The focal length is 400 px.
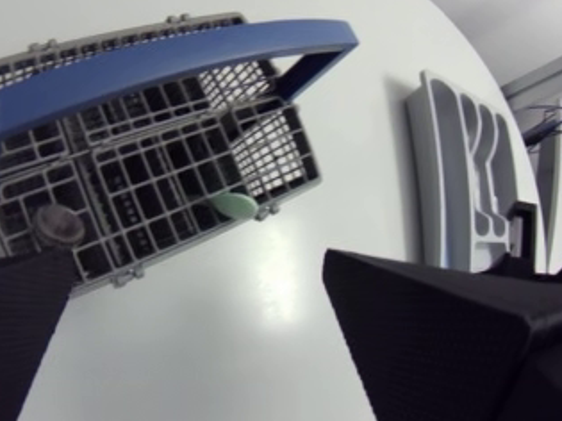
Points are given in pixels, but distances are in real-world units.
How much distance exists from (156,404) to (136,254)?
178 millimetres

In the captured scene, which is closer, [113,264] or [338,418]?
[113,264]

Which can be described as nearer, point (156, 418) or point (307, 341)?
point (156, 418)

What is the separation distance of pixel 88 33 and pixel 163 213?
23.7 centimetres

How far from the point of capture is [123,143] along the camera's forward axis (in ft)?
0.72

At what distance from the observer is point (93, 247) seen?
20.3cm

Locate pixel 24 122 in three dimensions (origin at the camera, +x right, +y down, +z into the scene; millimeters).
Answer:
(-85, -28, 113)

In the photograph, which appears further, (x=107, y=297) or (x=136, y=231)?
(x=107, y=297)

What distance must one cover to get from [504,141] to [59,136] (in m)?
0.74

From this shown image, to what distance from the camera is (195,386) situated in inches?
13.31

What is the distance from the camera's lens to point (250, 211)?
0.23 meters

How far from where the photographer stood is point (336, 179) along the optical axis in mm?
473

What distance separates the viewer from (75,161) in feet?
0.68

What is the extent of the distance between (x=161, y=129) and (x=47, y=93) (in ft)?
0.40

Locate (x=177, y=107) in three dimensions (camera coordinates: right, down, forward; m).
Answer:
(-0.065, -0.065, 0.243)

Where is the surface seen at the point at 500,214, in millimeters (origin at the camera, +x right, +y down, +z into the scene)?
(410, 21, 674)

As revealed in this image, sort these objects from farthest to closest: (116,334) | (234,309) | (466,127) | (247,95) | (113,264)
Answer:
(466,127) → (234,309) → (116,334) → (247,95) → (113,264)

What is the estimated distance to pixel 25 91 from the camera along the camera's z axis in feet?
0.37

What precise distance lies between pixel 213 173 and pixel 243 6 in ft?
0.99

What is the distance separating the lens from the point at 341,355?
1.426 ft

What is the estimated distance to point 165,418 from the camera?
317 millimetres

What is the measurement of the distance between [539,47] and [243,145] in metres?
1.20

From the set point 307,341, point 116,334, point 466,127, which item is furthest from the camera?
point 466,127
